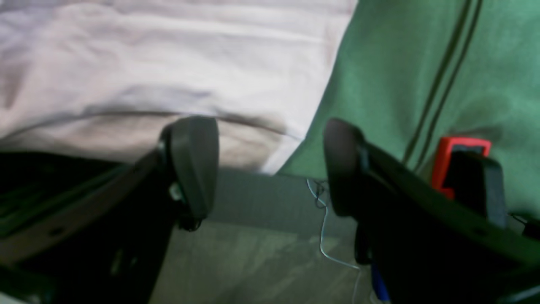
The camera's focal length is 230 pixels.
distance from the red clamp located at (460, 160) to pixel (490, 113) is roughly 3.8 centimeters
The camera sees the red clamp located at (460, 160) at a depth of 14.4 centimeters.
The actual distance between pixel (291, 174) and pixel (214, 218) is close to 89.5 centimeters.
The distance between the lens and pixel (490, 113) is 14.7 centimeters.
